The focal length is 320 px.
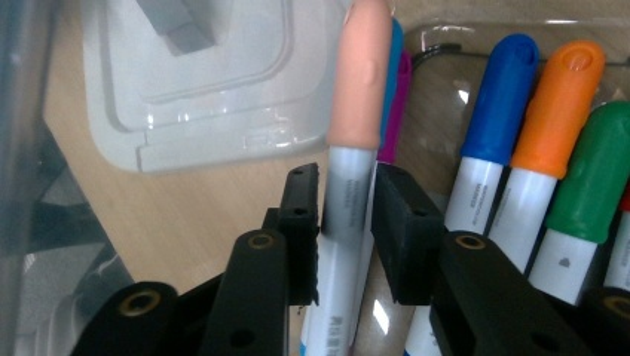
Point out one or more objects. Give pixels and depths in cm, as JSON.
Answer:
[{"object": "peach-capped marker", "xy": [358, 82], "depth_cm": 11.2}]

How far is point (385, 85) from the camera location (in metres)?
0.114

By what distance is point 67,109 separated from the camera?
0.702 ft

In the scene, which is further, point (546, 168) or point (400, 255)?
point (546, 168)

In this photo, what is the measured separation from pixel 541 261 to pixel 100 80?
239 mm

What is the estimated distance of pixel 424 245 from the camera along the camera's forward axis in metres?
0.074

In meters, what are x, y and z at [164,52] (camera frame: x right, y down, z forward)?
(-0.083, -0.069, 0.176)

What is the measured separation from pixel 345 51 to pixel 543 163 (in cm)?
7.9

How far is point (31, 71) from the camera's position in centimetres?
22.5

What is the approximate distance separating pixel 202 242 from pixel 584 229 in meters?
0.169

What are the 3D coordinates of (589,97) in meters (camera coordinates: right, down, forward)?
(0.092, -0.027, 0.107)

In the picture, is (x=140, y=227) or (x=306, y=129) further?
(x=140, y=227)

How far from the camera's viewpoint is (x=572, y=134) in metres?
0.108

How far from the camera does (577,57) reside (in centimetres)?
10.7

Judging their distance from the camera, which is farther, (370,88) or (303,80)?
(303,80)

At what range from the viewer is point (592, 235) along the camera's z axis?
0.105 metres

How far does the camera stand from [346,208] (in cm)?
9.9

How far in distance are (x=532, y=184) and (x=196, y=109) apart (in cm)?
15.6
